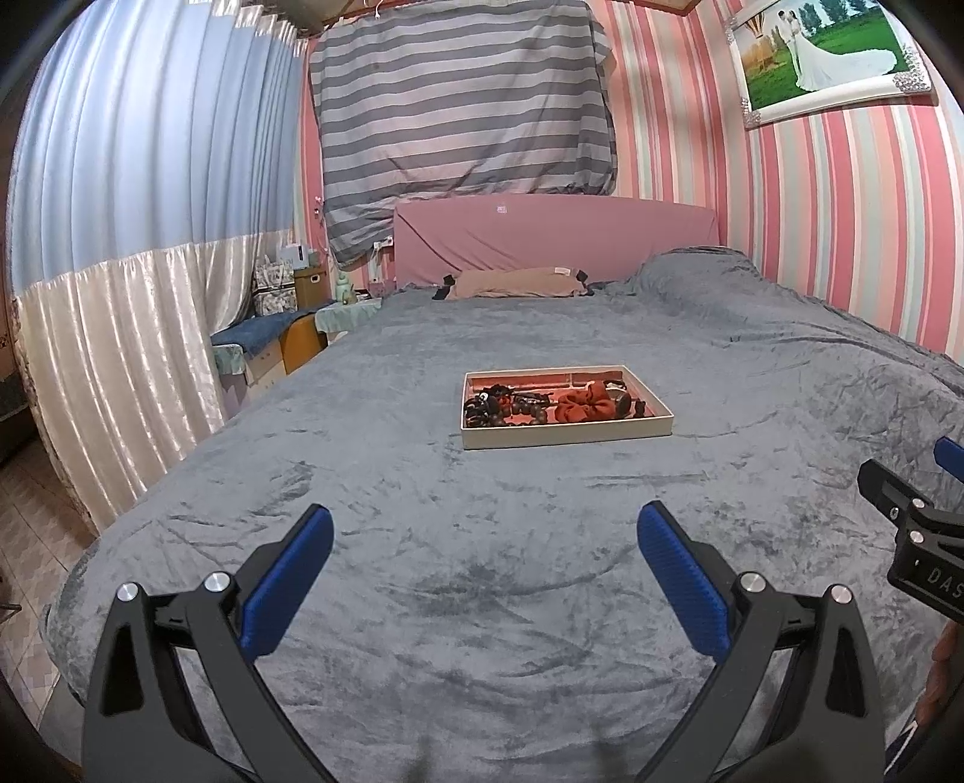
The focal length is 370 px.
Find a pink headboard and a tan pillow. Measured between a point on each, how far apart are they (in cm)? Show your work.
Pink headboard: at (555, 238), depth ≈ 196.5 cm
Tan pillow: at (519, 283), depth ≈ 185.5 cm
Gap in the image plane ≈ 39.1 cm
Depth gap = 196.5 - 185.5 = 11.0 cm
Total distance = √(gap in the image plane² + depth gap²) = √(39.1² + 11.0²) = 40.6 cm
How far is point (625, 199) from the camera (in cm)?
188.1
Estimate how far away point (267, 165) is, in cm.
168.6
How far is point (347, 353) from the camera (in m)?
1.024
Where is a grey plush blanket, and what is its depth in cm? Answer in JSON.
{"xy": [422, 494], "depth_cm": 44.5}
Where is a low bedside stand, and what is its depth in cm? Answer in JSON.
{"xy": [272, 338], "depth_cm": 175.3}
